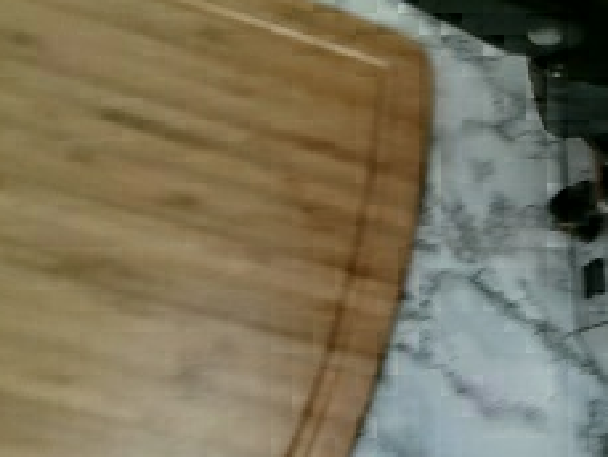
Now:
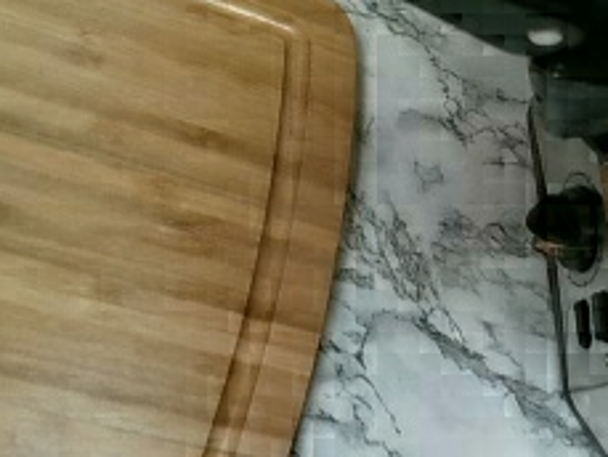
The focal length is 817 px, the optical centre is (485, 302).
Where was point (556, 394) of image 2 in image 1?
[571, 334]
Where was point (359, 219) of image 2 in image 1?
[429, 203]
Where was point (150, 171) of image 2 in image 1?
[283, 171]
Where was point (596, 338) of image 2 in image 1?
[596, 292]
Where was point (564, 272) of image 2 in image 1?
[577, 243]
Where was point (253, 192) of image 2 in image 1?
[356, 185]
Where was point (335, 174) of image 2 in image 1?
[413, 170]
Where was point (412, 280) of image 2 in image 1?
[468, 248]
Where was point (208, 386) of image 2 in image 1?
[323, 321]
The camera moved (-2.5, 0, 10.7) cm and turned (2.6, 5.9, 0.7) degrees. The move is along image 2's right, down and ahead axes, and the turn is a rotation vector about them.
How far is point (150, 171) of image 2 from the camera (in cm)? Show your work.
In image 1: (283, 171)
Lens distortion: small
Corrected for the turn = (283, 171) rotated by (-2.6, -5.9, -0.7) degrees = (191, 208)
Parallax in x = 191 - 150 = 41 px
Pixels from centre = 191 - 485 = -294 px
Depth = (focal length × move right - pixels from centre × move ahead) / parallax = (817 × (-2.5) - (-294) × 10.7) / 41 = (-2042.5 - (-3145.8)) / 41 = 1103.3 / 41 = 26.9 cm
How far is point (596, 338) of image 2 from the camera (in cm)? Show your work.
In image 1: (596, 292)
Lens distortion: small
Corrected for the turn = (596, 292) rotated by (-2.6, -5.9, -0.7) degrees = (511, 328)
Parallax in x = 511 - 596 = -85 px
Pixels from centre = 511 - 485 = 26 px
Depth = (focal length × move right - pixels from centre × move ahead) / parallax = (817 × (-2.5) - 26 × 10.7) / (-85) = (-2042.5 - 278.2) / (-85) = -2320.7 / (-85) = 27.3 cm
